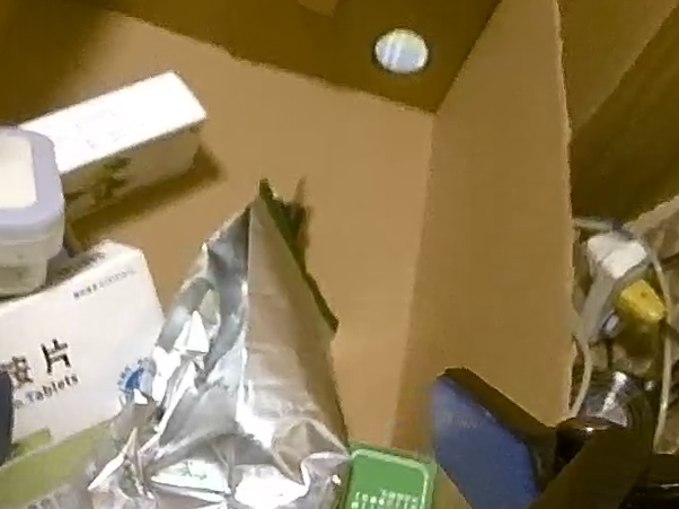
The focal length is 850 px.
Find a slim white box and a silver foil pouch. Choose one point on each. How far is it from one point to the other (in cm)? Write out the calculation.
Slim white box: pixel (134, 128), depth ≈ 32.2 cm
Silver foil pouch: pixel (225, 415), depth ≈ 23.6 cm
Difference across the image ≈ 9.3 cm
Depth difference = 32.2 − 23.6 = 8.6 cm
Total distance = √(difference across the image² + depth difference²) = √(9.3² + 8.6²) = 12.7 cm
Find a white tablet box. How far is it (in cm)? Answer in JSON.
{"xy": [88, 324], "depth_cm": 25.5}
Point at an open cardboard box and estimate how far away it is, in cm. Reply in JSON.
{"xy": [506, 122], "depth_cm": 29.5}
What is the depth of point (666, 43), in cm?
72.1
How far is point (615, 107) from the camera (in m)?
0.799
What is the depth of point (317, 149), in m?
0.385
